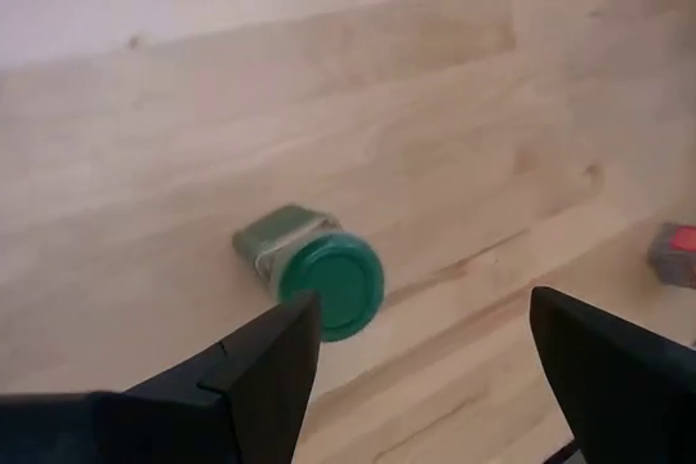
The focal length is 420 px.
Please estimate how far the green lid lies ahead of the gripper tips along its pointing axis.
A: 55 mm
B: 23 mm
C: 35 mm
A: 55 mm
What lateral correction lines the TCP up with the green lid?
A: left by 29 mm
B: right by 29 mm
A: left by 29 mm
